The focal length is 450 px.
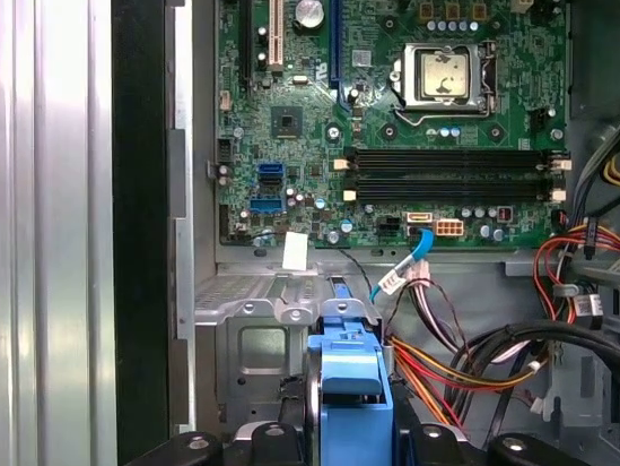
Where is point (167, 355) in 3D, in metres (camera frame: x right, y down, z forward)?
(-0.051, 0.044, 0.161)

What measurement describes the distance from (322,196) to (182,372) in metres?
0.176

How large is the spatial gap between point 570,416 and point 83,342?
1.121 feet

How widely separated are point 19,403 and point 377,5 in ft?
1.293

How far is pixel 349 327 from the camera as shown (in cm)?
16.6

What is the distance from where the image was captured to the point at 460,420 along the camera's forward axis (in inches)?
10.69

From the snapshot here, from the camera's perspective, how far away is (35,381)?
337 mm

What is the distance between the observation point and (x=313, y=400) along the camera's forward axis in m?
0.131

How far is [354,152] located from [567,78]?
169mm

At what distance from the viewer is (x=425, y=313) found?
0.990 ft

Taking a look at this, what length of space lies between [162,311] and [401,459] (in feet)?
0.306

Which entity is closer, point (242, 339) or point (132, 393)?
point (132, 393)

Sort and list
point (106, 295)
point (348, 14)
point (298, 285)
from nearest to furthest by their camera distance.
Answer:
point (298, 285)
point (348, 14)
point (106, 295)

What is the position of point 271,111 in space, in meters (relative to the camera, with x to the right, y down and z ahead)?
(-0.027, -0.085, 0.311)

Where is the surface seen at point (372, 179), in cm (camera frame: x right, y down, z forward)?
(4.3, -3.7, 30.9)

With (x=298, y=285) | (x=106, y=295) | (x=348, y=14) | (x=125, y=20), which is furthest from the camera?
(x=106, y=295)

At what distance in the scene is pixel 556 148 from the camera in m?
0.313

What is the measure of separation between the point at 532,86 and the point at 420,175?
0.103 metres

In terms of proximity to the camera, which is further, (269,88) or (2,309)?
(2,309)

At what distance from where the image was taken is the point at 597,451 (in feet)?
0.923

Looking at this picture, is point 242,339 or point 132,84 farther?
point 242,339

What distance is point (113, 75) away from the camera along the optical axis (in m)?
0.156

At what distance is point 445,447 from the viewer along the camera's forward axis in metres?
0.102
